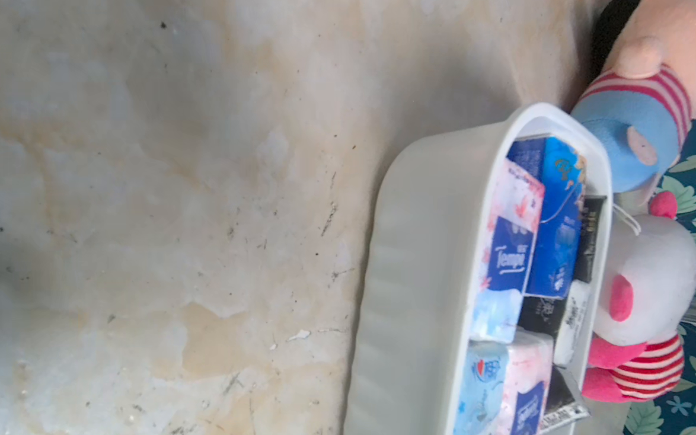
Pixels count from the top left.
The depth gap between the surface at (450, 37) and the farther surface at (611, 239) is 15.8 centimetres.
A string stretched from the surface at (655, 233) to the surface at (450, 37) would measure 28.6 centimetres.
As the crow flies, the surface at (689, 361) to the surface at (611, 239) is 55.9 centimetres.
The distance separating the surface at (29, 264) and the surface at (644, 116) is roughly 39.4 centimetres.
